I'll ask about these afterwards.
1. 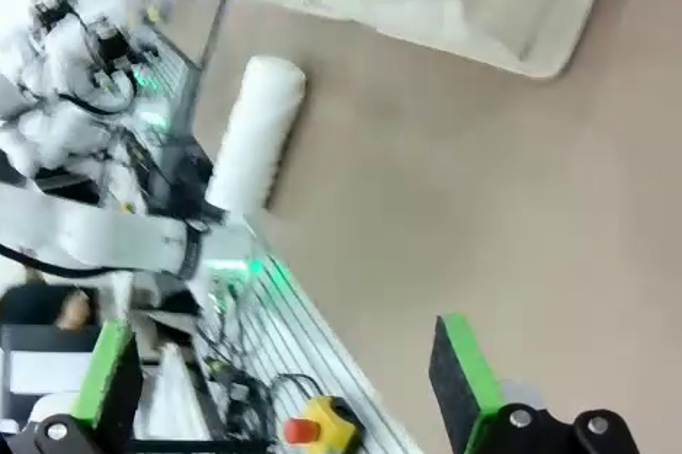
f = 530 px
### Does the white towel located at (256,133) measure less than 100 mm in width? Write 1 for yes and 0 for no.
1

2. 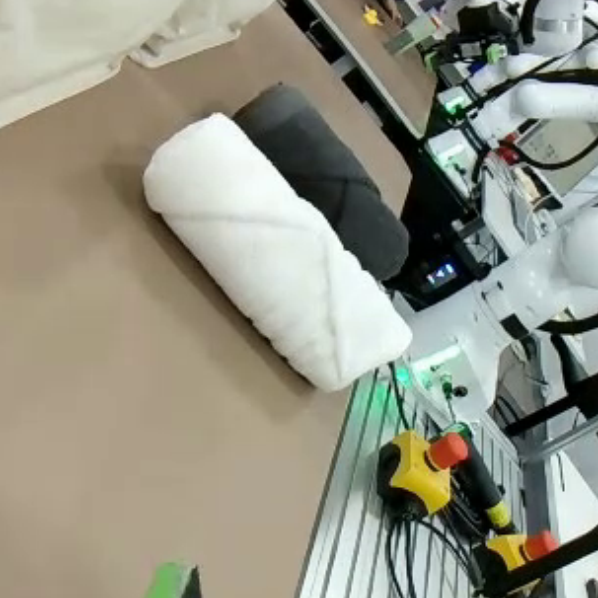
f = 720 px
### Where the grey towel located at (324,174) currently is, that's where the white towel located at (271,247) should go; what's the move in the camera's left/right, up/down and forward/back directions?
Right: 19 mm; up: 94 mm; forward: 157 mm.

